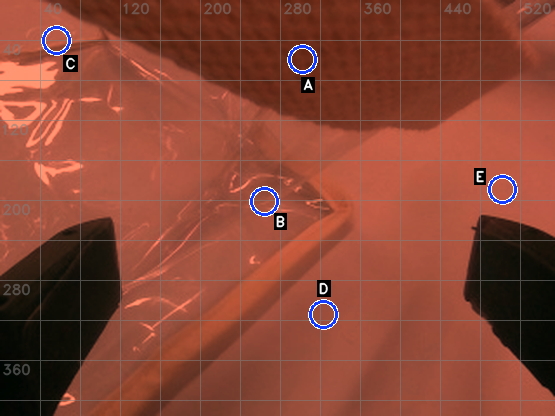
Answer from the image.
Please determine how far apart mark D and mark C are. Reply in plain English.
Mark D and mark C are 0.281 m apart.

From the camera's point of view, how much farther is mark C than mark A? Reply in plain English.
The camera's distance to mark C is greater than its distance to mark A by 0.227 m.

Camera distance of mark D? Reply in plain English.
From the viewpoint of this photo, mark D is 0.150 m away.

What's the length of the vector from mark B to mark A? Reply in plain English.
The vector from mark B to mark A has a length of 0.140 m.

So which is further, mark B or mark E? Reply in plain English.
Between mark B and mark E, the one lying at greater depth is mark E.

